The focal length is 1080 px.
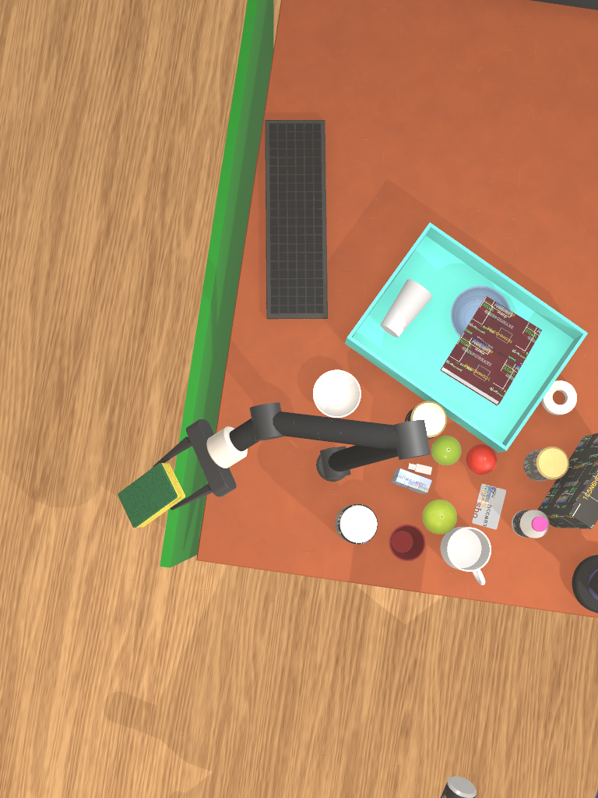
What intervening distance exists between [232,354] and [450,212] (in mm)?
563

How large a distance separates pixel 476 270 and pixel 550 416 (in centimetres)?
34.8

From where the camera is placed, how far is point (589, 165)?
2.36 m

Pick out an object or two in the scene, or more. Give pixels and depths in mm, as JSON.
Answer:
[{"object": "jar", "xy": [356, 524], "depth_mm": 2132}, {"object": "can", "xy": [546, 464], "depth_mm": 2163}]

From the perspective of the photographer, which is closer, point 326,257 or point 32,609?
point 326,257

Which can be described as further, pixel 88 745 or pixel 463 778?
pixel 88 745

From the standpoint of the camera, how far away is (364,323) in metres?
2.31

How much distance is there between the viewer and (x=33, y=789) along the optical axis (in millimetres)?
2971

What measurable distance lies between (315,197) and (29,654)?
5.079 ft

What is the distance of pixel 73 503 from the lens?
305.8cm

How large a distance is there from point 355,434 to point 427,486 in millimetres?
441

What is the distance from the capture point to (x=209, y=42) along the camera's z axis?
321.3cm

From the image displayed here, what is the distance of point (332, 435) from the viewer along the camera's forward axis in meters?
1.81

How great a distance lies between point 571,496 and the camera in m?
2.08

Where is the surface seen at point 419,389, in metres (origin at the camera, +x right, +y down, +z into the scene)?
(0.247, -0.020, 2.224)

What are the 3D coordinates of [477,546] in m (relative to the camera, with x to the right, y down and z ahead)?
(0.373, 0.308, 2.259)

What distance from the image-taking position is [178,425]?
3.09 metres

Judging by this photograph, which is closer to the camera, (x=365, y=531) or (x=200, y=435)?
(x=200, y=435)
